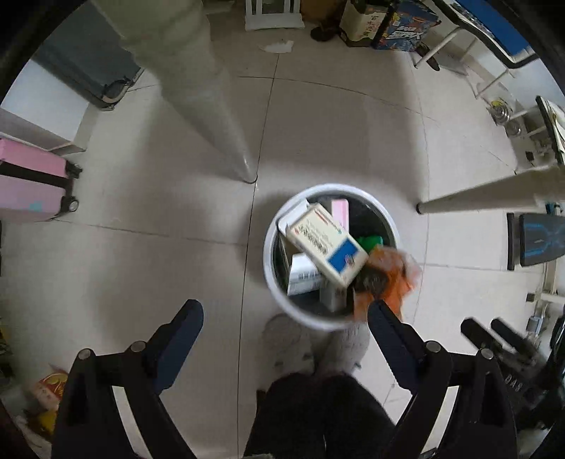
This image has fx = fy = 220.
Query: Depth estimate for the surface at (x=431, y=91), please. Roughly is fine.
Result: The estimated depth of the surface at (x=431, y=91) from the camera is 65 centimeters.
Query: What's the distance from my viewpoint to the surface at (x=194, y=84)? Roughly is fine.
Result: From the lens, the surface at (x=194, y=84) is about 15 centimeters away.
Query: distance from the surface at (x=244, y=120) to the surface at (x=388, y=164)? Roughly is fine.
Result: Taking depth into account, the surface at (x=244, y=120) and the surface at (x=388, y=164) are 49 centimeters apart.
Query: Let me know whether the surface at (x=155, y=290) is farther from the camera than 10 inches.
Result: yes
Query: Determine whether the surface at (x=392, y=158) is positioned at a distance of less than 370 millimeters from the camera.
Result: no
